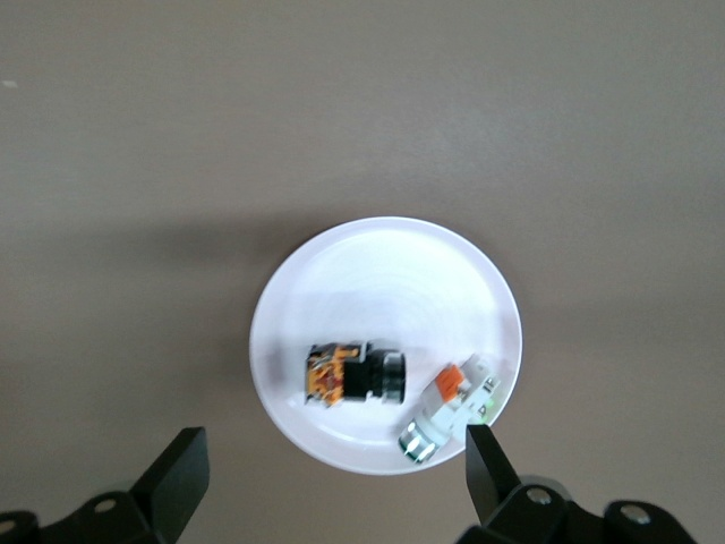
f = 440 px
what is distance of pixel (436, 338) to the camera
(in millimetres) Tell me briefly.
Around 314 mm.

Is it more than 100 mm from the camera to pixel (329, 381)?
yes

How far is pixel (206, 421) away from pixel (436, 338)? (in millimetres) Tell me briefly.
Best guess: 181 mm.

